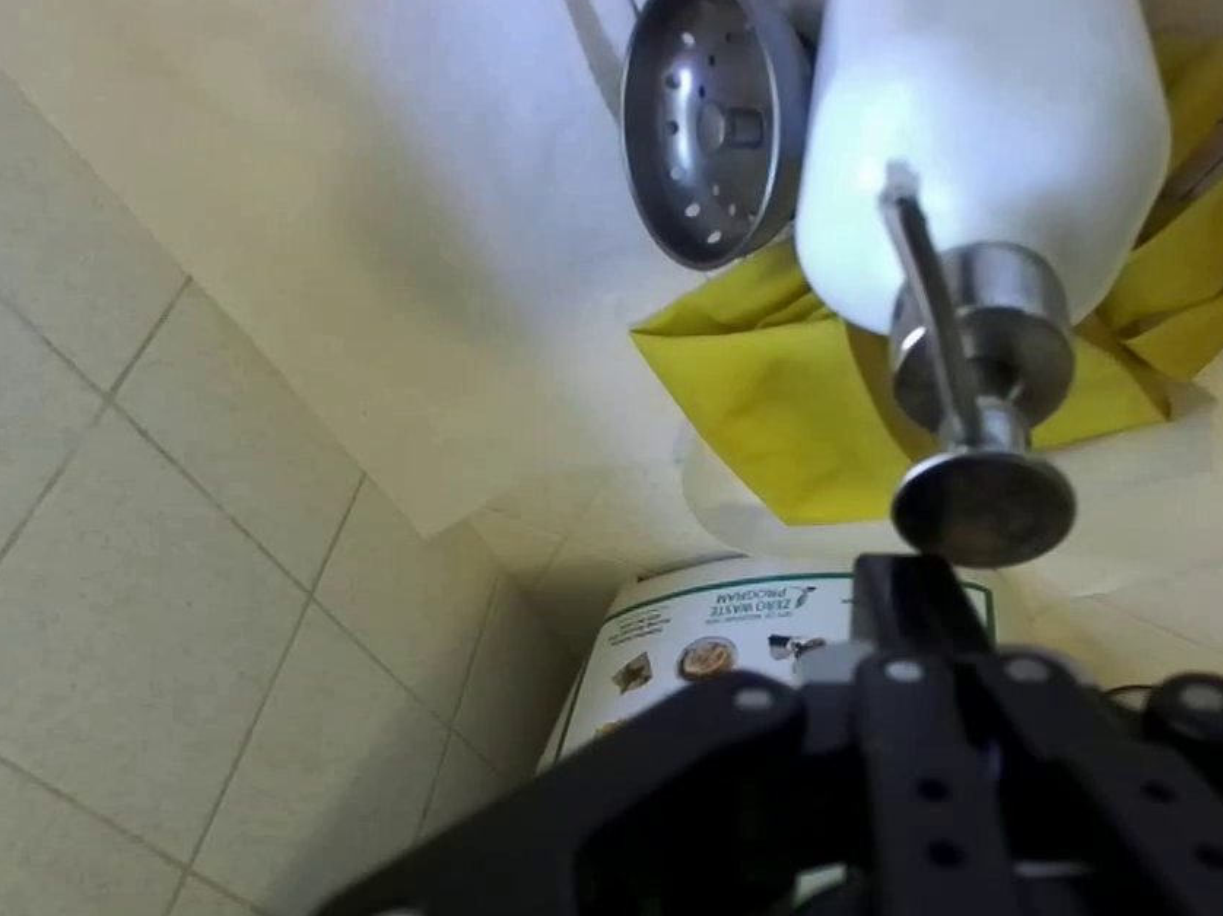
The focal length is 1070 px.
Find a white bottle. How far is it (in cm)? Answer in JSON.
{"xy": [984, 82], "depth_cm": 19.7}
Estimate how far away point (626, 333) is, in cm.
40.4
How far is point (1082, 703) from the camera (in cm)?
12.1
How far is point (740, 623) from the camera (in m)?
0.472
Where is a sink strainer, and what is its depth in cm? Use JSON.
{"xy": [718, 70], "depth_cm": 31.3}
